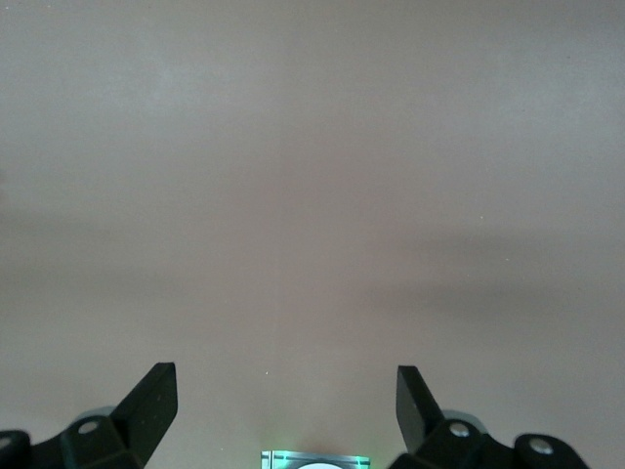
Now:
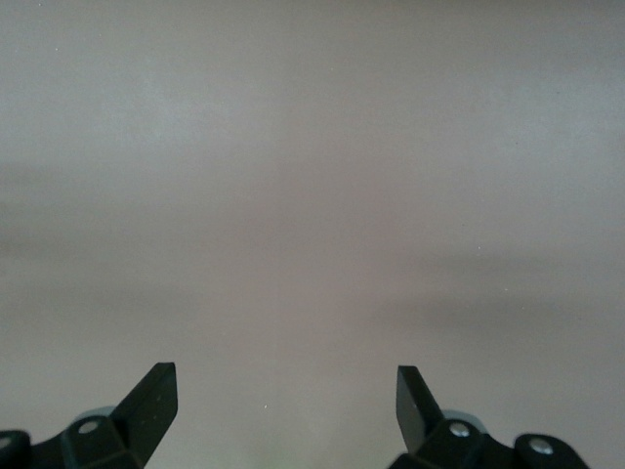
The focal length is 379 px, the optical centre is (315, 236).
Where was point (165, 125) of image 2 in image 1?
[164, 88]
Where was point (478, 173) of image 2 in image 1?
[483, 141]
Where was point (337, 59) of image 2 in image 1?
[341, 19]
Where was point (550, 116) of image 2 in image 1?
[559, 82]
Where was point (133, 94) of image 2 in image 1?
[130, 55]
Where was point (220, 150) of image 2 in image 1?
[221, 115]
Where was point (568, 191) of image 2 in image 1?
[574, 161]
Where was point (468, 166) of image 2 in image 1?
[473, 134]
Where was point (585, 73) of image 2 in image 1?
[598, 36]
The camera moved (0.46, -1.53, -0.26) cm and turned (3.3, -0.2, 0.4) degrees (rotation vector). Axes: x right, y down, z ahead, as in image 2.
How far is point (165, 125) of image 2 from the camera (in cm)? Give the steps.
Match in image 1: (164, 88)
Lens distortion: small
Corrected for the turn = (164, 88) rotated by (-3.3, 0.2, -0.4) degrees = (168, 114)
Disparity in y = 114 − 125 = -11 px
Pixels from centre = 114 − 236 = -122 px
Depth = (focal length × move down − pixels from centre × move ahead) / disparity = (379 × (-1.53) − (-122) × (-0.26)) / (-11) = (-579.87 − 31.72) / (-11) = -611.59 / (-11) = 55.6 cm
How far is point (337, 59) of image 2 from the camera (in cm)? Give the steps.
Match in image 1: (341, 19)
Lens distortion: small
Corrected for the turn = (341, 19) rotated by (-3.3, 0.2, -0.4) degrees = (340, 47)
Disparity in y = 47 − 59 = -12 px
Pixels from centre = 47 − 236 = -189 px
Depth = (focal length × move down − pixels from centre × move ahead) / disparity = (379 × (-1.53) − (-189) × (-0.26)) / (-12) = (-579.87 − 49.14) / (-12) = -629.01 / (-12) = 52.4 cm
